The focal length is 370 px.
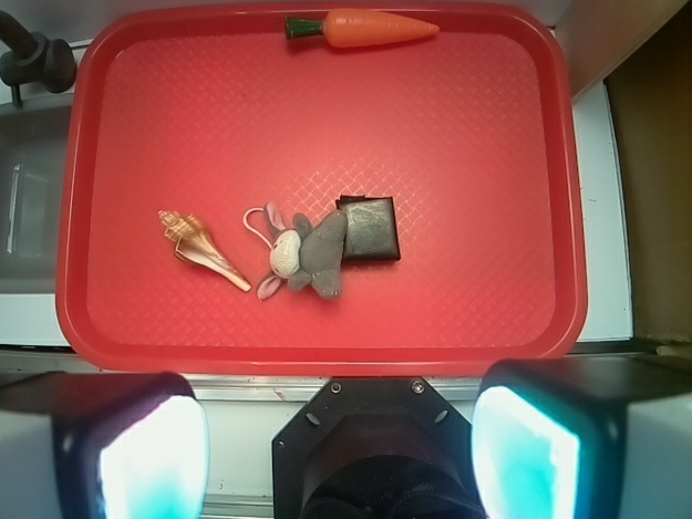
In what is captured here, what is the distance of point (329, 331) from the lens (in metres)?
0.290

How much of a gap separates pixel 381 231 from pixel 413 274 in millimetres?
49

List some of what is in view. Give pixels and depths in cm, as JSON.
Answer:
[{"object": "shell", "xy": [199, 246], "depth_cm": 27.0}, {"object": "small black block", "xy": [369, 228], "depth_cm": 27.2}, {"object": "red tray", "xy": [453, 159], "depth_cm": 30.7}, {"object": "orange toy carrot", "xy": [369, 28], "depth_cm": 30.3}, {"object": "grey plush animal", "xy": [306, 255], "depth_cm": 25.2}]

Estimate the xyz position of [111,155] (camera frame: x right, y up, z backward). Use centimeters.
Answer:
(-20.2, 9.0, -29.6)

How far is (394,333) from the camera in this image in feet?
0.958

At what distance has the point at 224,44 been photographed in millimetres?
309

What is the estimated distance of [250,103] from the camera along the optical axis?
12.00 inches

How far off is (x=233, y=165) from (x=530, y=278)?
0.261 m

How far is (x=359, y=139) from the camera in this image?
0.305 m

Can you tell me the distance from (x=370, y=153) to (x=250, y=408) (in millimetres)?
229

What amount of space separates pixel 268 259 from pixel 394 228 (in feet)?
0.337

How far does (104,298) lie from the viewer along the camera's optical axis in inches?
11.25

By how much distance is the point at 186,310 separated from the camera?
0.941 ft

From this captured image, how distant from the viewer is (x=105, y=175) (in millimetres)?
295

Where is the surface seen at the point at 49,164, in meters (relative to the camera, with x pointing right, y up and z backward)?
(-0.267, 0.087, -0.300)

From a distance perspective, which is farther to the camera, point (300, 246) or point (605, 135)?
point (605, 135)
